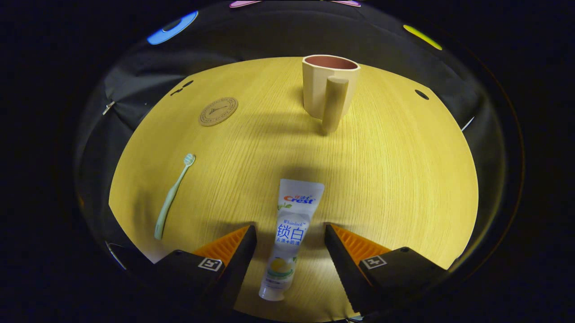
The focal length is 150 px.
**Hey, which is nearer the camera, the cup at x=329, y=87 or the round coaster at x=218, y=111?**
The cup

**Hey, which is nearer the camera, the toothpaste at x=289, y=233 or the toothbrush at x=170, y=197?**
The toothpaste

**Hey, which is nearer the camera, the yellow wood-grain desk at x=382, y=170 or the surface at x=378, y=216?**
The surface at x=378, y=216

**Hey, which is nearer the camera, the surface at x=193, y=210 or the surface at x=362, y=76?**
The surface at x=193, y=210

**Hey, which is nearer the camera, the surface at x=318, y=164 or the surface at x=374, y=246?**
The surface at x=374, y=246

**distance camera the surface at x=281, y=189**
0.170 m

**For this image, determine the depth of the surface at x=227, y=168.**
0.196 m

